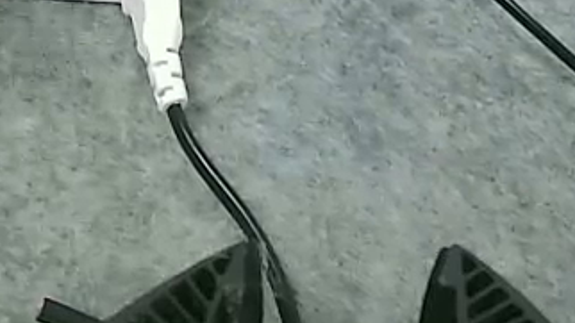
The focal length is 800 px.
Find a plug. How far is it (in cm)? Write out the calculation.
Position in the image: (156, 9)
Edges: (135, 35), (183, 33)
Size in pixels = √((183 − 135)² + (35 − 33)²) = 48 px
Real size ≈ 1.3 cm
Distance = focal length × real size / size in pixels = 800 × 1.3 / 48 = 21.7 cm
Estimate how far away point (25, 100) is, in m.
0.201
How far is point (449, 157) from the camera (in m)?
0.243
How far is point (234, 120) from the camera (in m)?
0.222
